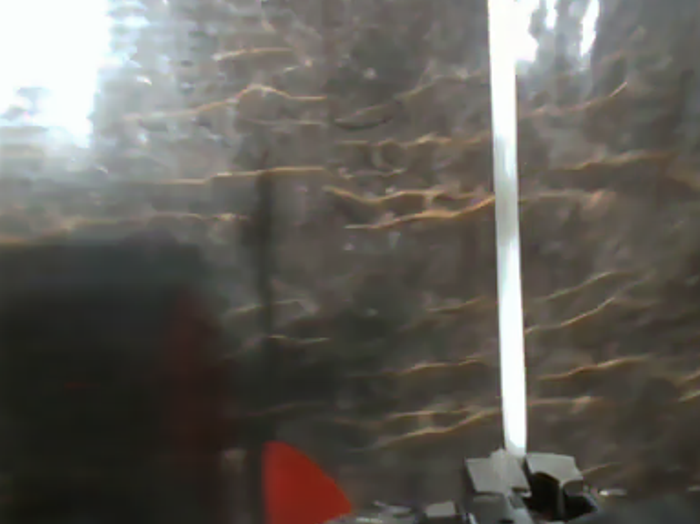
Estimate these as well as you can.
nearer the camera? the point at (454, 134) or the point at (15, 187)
I'd say the point at (15, 187).

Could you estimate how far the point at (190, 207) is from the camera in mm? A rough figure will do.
I'd say 474 mm.

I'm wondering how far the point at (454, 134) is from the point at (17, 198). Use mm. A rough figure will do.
Roughly 270 mm.

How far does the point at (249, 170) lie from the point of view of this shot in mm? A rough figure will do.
486 mm or so.

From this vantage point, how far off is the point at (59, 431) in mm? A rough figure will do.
About 461 mm from the camera.

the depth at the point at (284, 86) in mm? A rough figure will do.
The camera is 486 mm from the point at (284, 86).

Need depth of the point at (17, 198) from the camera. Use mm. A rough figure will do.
It's roughly 429 mm from the lens.

